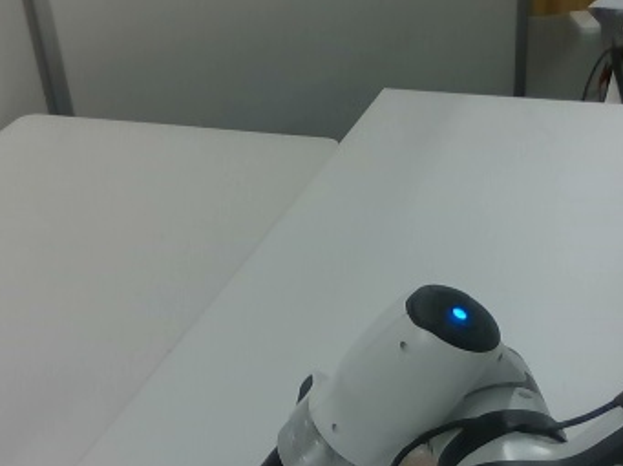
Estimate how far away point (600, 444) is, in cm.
76.0
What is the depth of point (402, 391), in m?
0.772
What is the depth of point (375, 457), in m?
0.812
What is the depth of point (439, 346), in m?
0.755
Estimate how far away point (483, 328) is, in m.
0.776
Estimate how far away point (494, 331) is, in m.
0.780
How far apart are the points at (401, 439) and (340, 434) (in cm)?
4.4
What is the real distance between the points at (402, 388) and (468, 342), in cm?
5.5
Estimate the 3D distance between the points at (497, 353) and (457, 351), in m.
0.040
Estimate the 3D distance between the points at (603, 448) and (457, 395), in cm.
10.6
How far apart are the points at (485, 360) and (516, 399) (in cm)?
6.1
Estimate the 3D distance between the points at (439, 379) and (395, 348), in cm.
3.7
